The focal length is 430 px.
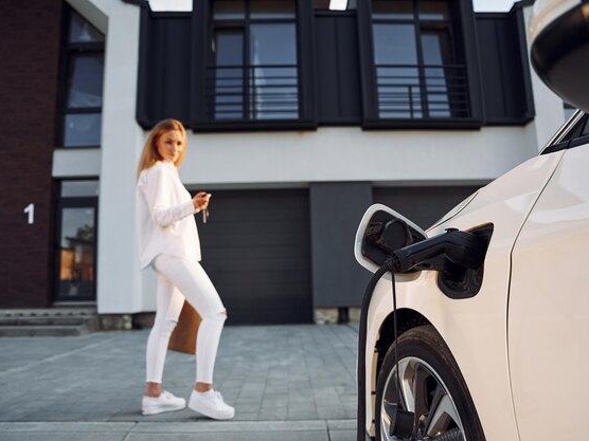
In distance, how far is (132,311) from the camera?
8.13 metres

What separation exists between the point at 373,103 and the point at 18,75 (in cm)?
797

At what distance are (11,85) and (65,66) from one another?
1.23 meters

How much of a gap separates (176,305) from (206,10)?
8.18 meters

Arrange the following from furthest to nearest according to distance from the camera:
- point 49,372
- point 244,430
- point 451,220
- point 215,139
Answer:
point 215,139 → point 49,372 → point 244,430 → point 451,220

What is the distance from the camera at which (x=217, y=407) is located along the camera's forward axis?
2725 millimetres

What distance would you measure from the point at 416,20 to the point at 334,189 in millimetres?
4601

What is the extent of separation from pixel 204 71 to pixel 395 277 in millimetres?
8585

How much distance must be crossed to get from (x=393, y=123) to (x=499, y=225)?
27.0ft

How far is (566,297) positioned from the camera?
765 mm

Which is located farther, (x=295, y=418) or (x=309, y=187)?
(x=309, y=187)

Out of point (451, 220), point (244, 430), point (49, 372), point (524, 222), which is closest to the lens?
point (524, 222)

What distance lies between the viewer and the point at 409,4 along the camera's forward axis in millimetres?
9944

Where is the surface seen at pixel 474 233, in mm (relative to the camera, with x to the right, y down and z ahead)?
(467, 33, 1111)

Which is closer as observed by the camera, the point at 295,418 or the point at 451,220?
the point at 451,220

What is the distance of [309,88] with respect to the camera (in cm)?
890

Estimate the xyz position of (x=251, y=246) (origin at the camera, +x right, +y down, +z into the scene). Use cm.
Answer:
(-92, 57, 915)

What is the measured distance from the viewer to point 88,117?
965 cm

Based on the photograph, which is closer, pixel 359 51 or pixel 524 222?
pixel 524 222

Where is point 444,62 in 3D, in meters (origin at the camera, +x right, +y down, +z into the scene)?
(3.47, -3.66, 9.91)

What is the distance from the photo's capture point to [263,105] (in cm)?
915

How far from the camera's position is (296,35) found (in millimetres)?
9570

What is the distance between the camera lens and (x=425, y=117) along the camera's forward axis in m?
9.12
